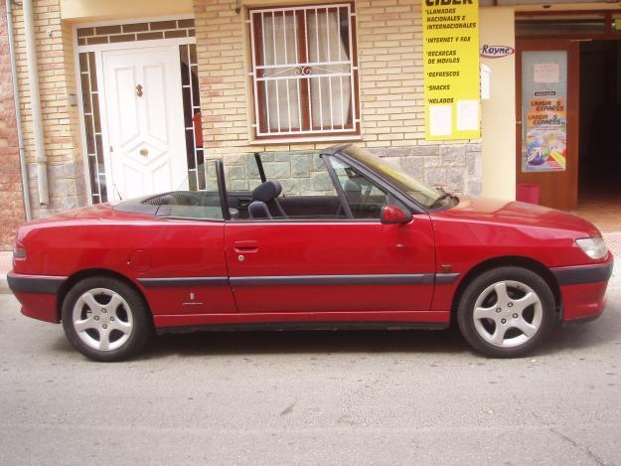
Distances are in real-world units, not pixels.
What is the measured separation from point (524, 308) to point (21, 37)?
24.4 feet

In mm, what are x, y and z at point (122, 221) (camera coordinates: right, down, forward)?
(-1376, -87, 5848)

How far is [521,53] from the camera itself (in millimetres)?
10672

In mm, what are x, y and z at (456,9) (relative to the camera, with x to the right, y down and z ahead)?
(1713, -2622, 9359)

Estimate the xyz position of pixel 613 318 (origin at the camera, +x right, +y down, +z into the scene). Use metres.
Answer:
(2.48, 0.70, 6.54)

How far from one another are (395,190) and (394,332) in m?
1.29

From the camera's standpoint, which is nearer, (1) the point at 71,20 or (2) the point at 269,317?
(2) the point at 269,317

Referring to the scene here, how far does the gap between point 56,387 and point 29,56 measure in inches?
227

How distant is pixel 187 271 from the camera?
5.67 meters

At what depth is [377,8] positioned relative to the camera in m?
9.41

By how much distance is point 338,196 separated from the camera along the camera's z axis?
5738 millimetres

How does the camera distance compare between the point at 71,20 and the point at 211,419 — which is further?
the point at 71,20

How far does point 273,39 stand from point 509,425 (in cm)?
654

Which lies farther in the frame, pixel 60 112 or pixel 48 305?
pixel 60 112

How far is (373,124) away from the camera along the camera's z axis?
31.6 ft

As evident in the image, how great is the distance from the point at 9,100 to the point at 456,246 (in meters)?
6.89

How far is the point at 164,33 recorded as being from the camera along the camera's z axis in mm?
10148

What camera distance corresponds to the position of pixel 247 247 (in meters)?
5.61

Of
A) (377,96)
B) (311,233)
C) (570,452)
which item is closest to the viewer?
(570,452)

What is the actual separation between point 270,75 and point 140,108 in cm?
181

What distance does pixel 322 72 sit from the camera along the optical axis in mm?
9781

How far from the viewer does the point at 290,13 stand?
9.70 meters

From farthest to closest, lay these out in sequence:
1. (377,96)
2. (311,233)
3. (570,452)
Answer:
(377,96) → (311,233) → (570,452)
